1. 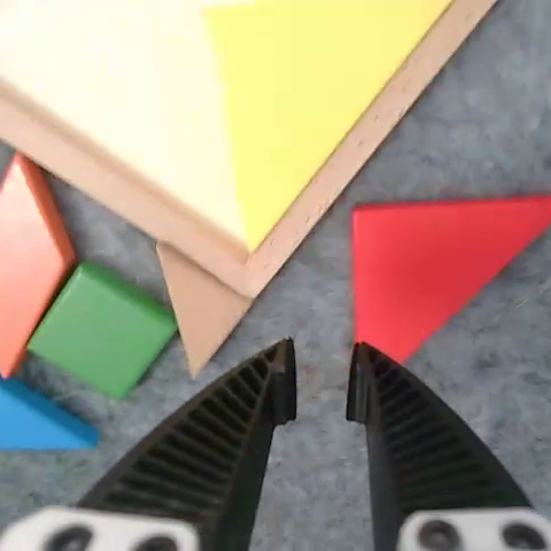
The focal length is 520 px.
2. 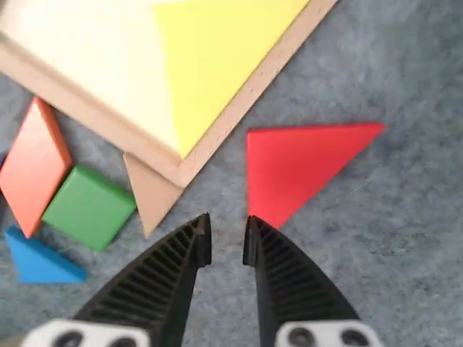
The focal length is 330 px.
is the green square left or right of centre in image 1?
Left.
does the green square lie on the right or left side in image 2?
Left.
